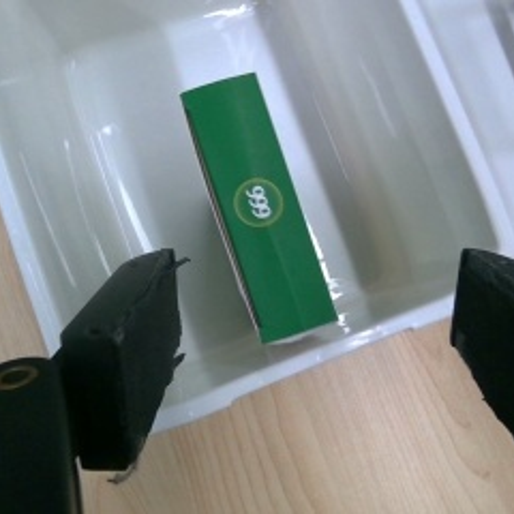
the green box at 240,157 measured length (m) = 0.089
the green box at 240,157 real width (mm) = 26
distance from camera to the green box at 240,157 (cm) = 15.7
